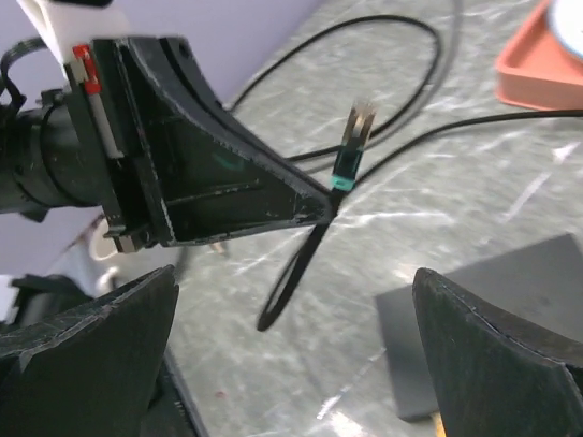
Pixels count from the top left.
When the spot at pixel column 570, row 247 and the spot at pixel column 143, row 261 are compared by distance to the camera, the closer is the spot at pixel column 570, row 247.
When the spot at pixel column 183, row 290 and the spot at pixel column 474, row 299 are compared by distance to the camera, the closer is the spot at pixel column 474, row 299.
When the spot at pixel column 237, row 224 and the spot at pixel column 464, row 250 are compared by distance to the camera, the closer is the spot at pixel column 237, row 224.
